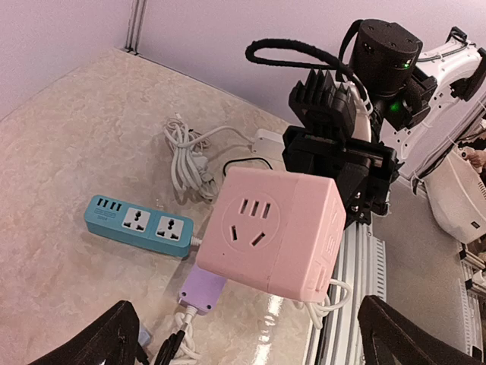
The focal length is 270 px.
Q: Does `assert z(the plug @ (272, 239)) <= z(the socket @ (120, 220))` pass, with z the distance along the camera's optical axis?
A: Yes
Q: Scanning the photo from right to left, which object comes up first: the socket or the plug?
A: The plug
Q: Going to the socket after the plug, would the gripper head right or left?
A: Left
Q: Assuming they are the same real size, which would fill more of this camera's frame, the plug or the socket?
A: The plug
